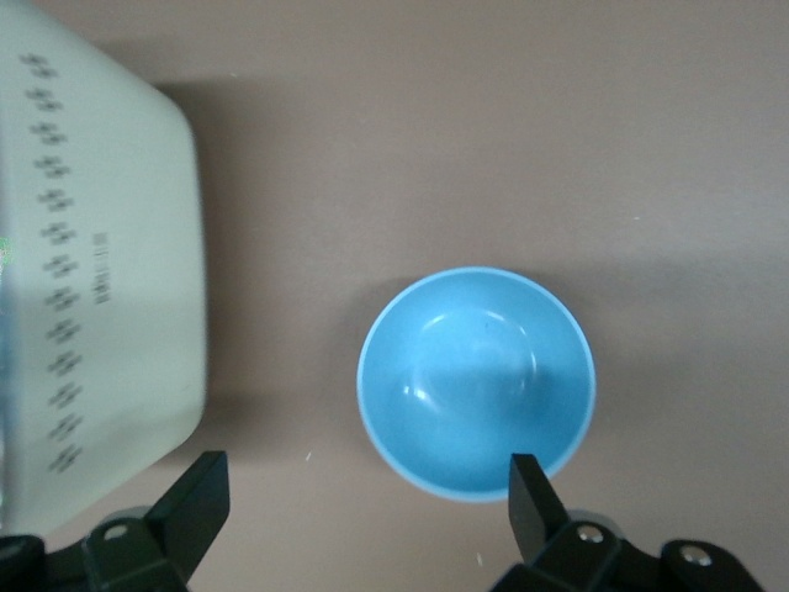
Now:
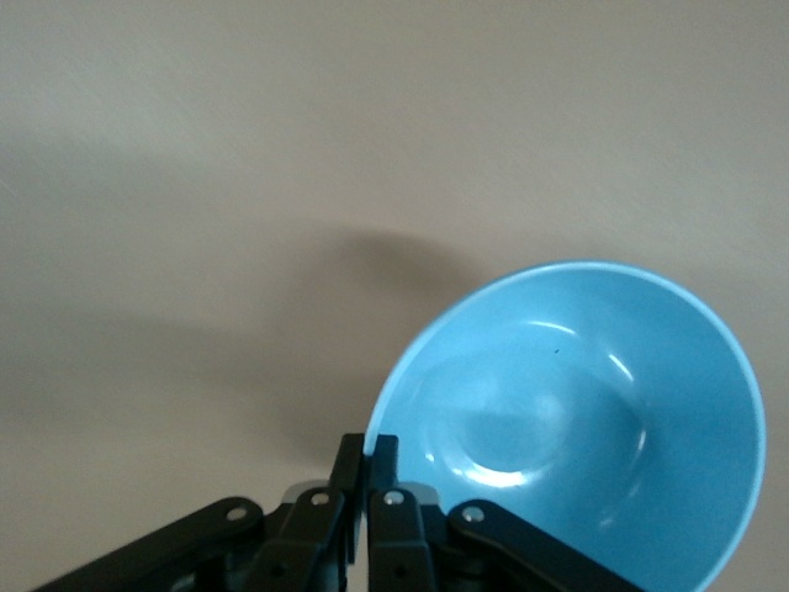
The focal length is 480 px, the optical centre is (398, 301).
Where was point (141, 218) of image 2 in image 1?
[674, 423]
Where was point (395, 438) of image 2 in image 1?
on the gripper
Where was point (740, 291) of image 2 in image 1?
out of view
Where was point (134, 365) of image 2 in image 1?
[684, 534]
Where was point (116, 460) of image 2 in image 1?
out of view
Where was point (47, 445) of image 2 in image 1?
out of view
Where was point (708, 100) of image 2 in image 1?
out of view
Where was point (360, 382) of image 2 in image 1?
out of view
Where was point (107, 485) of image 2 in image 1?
out of view
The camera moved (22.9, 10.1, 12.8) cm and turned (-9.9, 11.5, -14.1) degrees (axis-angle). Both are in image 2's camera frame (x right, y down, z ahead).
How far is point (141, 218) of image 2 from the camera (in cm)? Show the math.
Same point in image 1: (674, 423)
Lens distortion: small
Without the rotation = (674, 423) rotated by (9.9, -11.5, 14.1) degrees = (528, 377)
Parallax in x = 528 − 141 = 387 px
Pixels from centre = 528 − 398 = 130 px
Depth = (focal length × move right − pixels from centre × move ahead) ÷ parallax = (480 × 22.9 − 130 × 12.8) ÷ 387 = (10992 − 1664) ÷ 387 = 9328 ÷ 387 = 24.1 cm
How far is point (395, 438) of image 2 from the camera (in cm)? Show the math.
Same point in image 1: it moves with the camera, so can't triangulate
Estimated depth ≈ 15.8 cm
